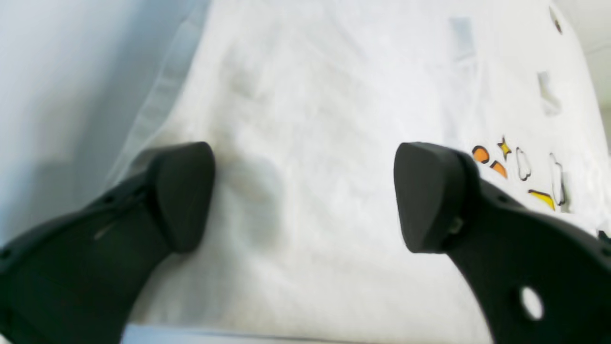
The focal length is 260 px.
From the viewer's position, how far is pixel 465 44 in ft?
0.950

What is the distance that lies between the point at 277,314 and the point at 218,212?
0.057 metres

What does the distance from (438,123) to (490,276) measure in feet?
0.637

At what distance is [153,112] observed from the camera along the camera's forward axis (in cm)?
11.5

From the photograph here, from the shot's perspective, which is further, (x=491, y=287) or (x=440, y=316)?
(x=440, y=316)

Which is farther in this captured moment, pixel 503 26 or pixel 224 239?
pixel 503 26

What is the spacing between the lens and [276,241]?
0.435ft

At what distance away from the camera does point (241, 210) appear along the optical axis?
0.127m

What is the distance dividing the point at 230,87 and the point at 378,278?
0.466ft

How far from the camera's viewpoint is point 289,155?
147 mm

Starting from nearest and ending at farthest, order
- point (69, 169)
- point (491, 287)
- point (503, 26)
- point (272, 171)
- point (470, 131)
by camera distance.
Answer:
point (491, 287), point (69, 169), point (272, 171), point (470, 131), point (503, 26)

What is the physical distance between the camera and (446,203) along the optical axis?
71 mm

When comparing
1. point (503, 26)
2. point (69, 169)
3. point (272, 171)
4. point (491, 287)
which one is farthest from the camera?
point (503, 26)

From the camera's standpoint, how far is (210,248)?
116mm

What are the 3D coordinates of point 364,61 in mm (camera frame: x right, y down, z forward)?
(41, -85, 196)

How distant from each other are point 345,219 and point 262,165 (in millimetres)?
61

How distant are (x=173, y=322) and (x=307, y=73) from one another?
0.148 metres

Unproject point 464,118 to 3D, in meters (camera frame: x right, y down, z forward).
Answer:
(0.153, -0.055, 0.256)

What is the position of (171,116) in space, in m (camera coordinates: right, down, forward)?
(-0.064, -0.027, 0.119)

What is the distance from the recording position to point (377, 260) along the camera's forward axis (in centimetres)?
16.5

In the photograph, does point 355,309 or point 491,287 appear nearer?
point 491,287

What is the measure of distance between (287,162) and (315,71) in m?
0.067

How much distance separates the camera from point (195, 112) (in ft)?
0.410
